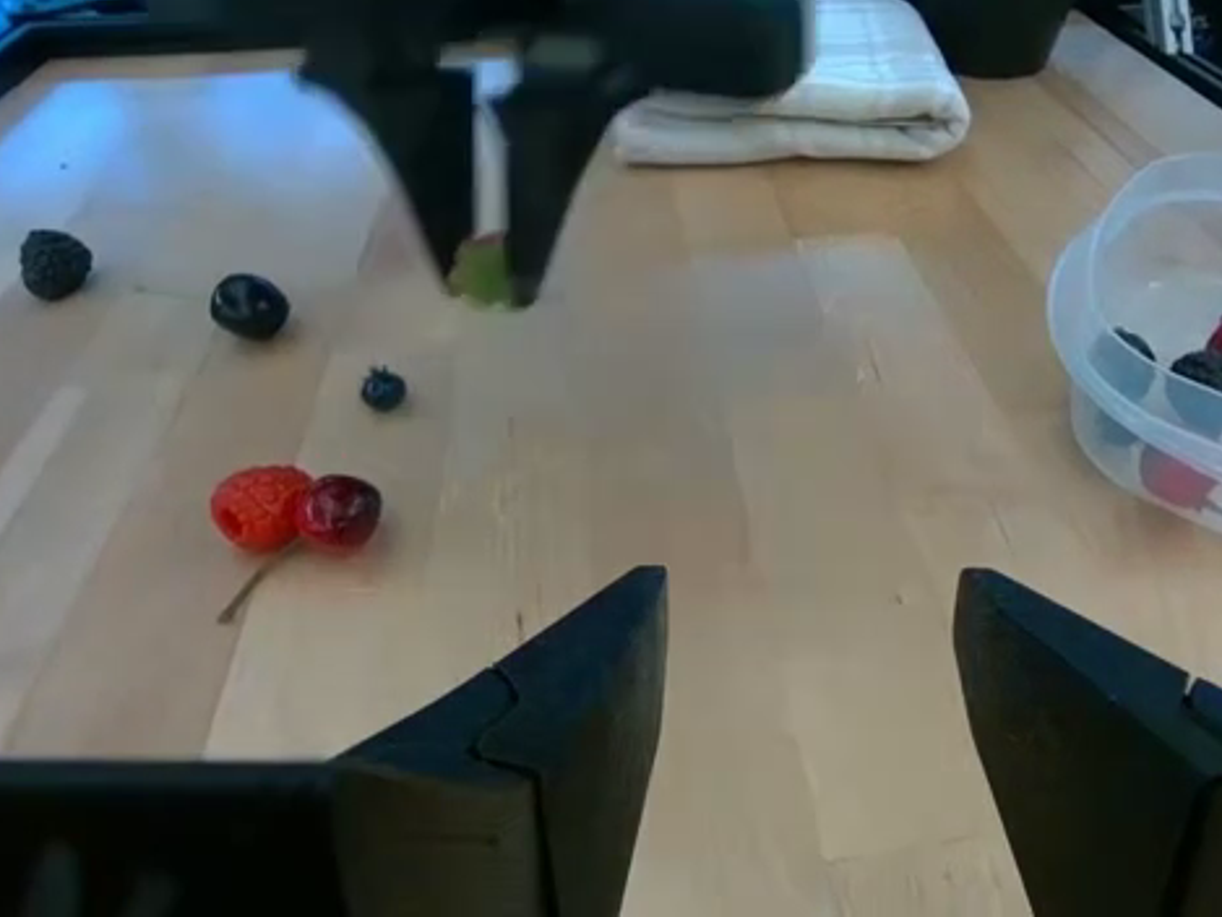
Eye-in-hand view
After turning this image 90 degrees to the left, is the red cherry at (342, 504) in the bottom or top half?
Bottom.
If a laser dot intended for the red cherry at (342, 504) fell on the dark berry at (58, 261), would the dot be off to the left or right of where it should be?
Left.
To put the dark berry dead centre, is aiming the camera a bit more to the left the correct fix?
Yes.
